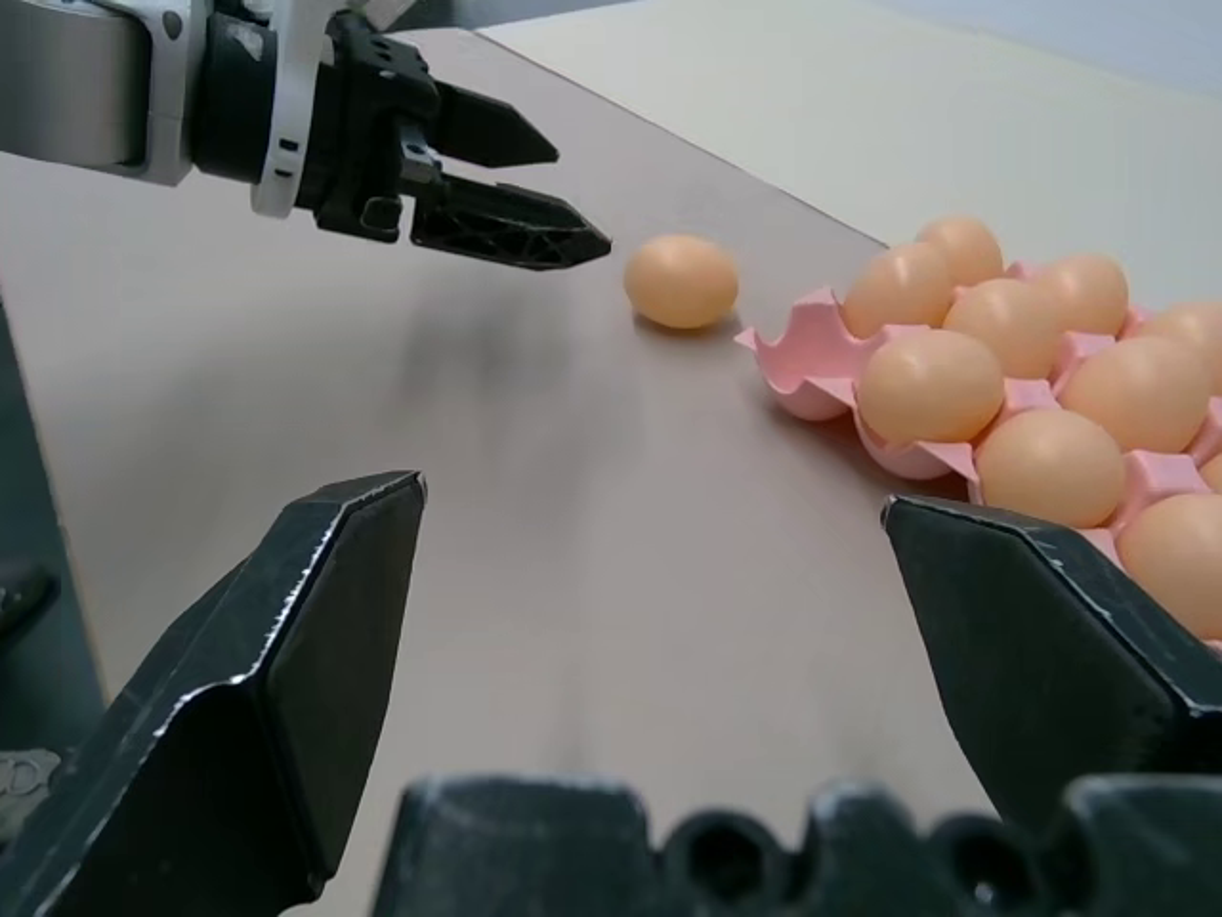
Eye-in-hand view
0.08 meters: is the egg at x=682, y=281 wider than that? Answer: No
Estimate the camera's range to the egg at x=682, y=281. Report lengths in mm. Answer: 316 millimeters
